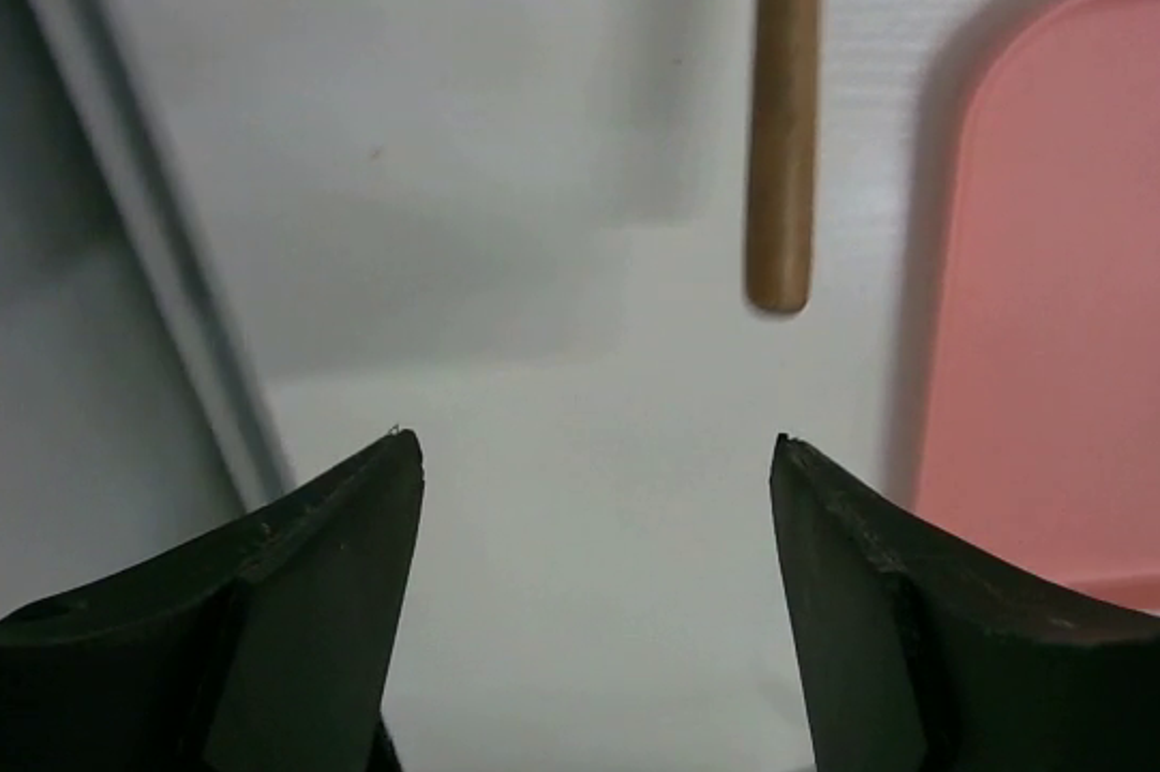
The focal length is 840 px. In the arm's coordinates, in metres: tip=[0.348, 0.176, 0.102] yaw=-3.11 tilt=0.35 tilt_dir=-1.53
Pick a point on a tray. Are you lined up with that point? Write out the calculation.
Tray: pixel (1118, 266)
Spot straight below the gripper: (605, 254)
Error right in the picture: about 0.144 m
Error up in the picture: about -0.006 m
Picture right, in the arm's axes = (cos(yaw), sin(yaw)) = (cos(-3.11), sin(-3.11)) = (-1.000, -0.032)
Picture up, in the arm's axes = (-sin(yaw), cos(yaw)) = (0.032, -1.000)
Move = error right * picture right + error up * picture up = 0.144 * (-1.000, -0.032) + (-0.006) * (0.032, -1.000) = (-0.144, 0.001) m
Goal = tip + move = (0.348, 0.176) + (-0.144, 0.001) = (0.204, 0.177) m
Length of the move = sqrt((-0.144)^2 + 0.001^2) = 0.144 m
Lined up (within 0.02 m)? 0.144 >= 0.02, so no
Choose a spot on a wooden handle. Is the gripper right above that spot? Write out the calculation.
Wooden handle: pixel (783, 76)
Spot straight below the gripper: (605, 254)
Error right in the picture: about 0.036 m
Error up in the picture: about 0.057 m
Picture right, in the arm's axes = (cos(yaw), sin(yaw)) = (cos(-3.11), sin(-3.11)) = (-1.000, -0.032)
Picture up, in the arm's axes = (-sin(yaw), cos(yaw)) = (0.032, -1.000)
Move = error right * picture right + error up * picture up = 0.036 * (-1.000, -0.032) + 0.057 * (0.032, -1.000) = (-0.034, -0.058) m
Goal = tip + move = (0.348, 0.176) + (-0.034, -0.058) = (0.314, 0.118) m
Length of the move = sqrt((-0.034)^2 + (-0.058)^2) = 0.067 m
Lined up (within 0.02 m)? 0.067 >= 0.02, so no
